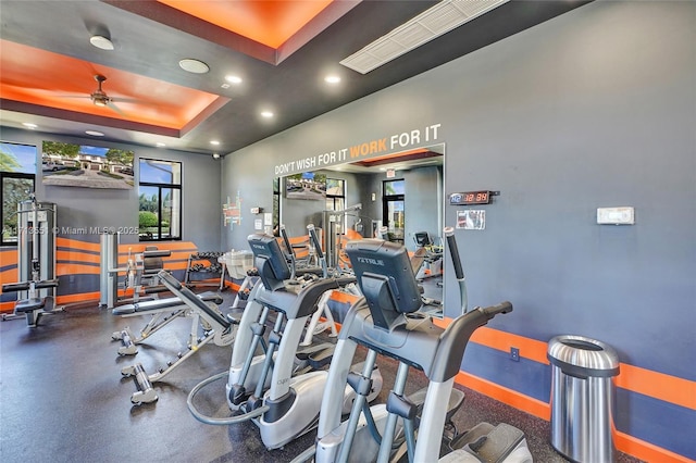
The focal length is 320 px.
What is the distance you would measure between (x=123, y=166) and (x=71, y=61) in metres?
2.91

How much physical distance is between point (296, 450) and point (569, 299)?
215 cm

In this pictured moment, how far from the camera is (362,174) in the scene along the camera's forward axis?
4.12 meters

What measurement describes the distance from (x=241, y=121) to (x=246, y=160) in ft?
5.69

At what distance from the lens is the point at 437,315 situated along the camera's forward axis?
3.17m

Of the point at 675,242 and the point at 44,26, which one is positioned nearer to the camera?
the point at 675,242

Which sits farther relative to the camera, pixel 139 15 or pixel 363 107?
pixel 363 107

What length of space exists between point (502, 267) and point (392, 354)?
1637mm

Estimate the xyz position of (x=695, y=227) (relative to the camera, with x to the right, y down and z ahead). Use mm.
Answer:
(2007, -22, 1839)

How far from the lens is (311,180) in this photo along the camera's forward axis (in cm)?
488

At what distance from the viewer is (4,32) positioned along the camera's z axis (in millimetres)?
2582

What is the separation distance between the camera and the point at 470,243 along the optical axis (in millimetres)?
2855

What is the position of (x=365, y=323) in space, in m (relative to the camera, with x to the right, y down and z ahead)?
(0.09, 0.45, 1.56)

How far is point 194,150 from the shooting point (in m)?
6.73

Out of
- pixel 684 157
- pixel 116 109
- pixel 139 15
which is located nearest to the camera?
pixel 684 157

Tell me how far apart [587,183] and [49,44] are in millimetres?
4470

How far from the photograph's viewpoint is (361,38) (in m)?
2.51

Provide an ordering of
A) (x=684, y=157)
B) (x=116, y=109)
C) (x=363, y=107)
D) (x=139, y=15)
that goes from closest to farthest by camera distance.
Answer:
1. (x=684, y=157)
2. (x=139, y=15)
3. (x=363, y=107)
4. (x=116, y=109)

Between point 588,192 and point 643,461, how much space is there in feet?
5.67

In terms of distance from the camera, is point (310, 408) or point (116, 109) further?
point (116, 109)

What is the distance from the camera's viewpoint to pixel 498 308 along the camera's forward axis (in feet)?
5.19

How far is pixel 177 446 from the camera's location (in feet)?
6.83

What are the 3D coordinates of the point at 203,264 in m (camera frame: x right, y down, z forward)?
(-3.20, 0.74, 7.07)
